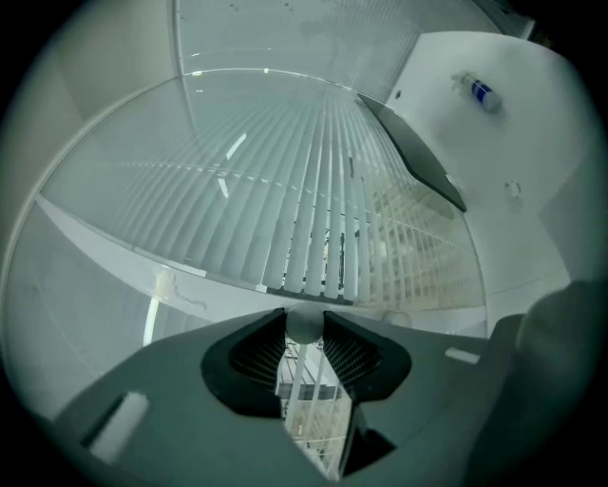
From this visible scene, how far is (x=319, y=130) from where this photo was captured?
31.0 cm

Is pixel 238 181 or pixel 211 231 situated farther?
pixel 238 181

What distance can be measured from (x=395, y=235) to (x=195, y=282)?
11.13 inches

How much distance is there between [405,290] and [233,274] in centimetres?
23.1

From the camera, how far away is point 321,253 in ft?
0.583

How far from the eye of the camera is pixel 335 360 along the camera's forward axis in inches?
3.30

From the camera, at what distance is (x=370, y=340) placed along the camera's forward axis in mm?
60

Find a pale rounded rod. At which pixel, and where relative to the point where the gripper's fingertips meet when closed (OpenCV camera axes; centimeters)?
(304, 326), offset (-0.8, 1.2, -0.9)

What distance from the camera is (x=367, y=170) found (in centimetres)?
27.7

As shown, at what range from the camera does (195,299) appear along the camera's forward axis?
0.112 m

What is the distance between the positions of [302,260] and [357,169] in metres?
0.228

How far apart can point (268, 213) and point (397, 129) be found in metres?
0.499

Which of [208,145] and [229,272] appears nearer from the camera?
[229,272]

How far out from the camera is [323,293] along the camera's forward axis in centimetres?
15.7

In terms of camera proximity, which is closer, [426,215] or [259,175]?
[259,175]

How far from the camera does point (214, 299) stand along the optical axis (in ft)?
0.382

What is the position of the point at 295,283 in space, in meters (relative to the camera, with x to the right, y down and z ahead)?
(-0.009, 0.047, 0.155)

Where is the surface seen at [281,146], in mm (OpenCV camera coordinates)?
(-44, -189, 252)
